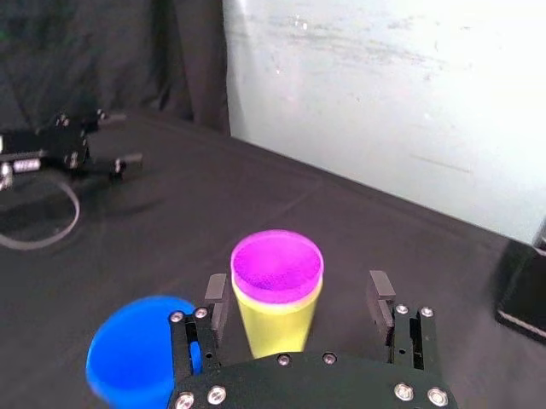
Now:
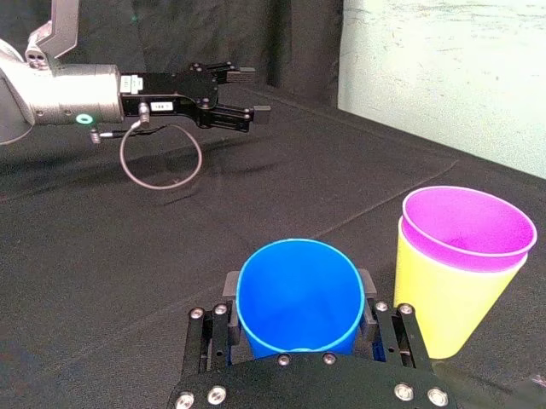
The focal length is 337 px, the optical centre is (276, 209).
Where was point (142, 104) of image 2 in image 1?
[4, 164]
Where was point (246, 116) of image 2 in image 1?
[117, 168]
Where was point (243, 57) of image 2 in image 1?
[128, 83]
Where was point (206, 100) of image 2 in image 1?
[74, 155]
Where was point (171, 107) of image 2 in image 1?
[37, 164]
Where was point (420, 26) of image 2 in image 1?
[293, 52]
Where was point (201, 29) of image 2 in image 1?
[78, 57]
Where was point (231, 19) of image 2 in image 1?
[111, 46]
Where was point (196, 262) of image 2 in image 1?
[76, 316]
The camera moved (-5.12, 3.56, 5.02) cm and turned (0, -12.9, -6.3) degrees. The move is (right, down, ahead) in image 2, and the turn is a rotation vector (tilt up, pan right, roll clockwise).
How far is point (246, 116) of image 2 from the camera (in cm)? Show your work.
Match in image 1: (117, 168)
Lens distortion: small
With the camera's turn undone = (117, 168) rotated by (0, 12.9, 6.3) degrees = (207, 159)
Disparity in y = 159 − 116 = 43 px
Pixels from centre = 159 − 209 = -50 px
Depth = (focal length × move down − pixels from centre × move ahead) ÷ disparity = (337 × 3.56 − (-50) × 5.02) ÷ 43 = (1199.72 − (-251)) ÷ 43 = 1450.72 ÷ 43 = 33.7 cm
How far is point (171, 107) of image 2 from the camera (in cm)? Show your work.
Match in image 1: (37, 164)
Lens distortion: small
With the camera's turn undone = (37, 164) rotated by (0, 12.9, 6.3) degrees = (142, 150)
Disparity in y = 150 − 107 = 43 px
Pixels from centre = 150 − 209 = -59 px
Depth = (focal length × move down − pixels from centre × move ahead) ÷ disparity = (337 × 3.56 − (-59) × 5.02) ÷ 43 = (1199.72 − (-296.18)) ÷ 43 = 1495.9 ÷ 43 = 34.8 cm
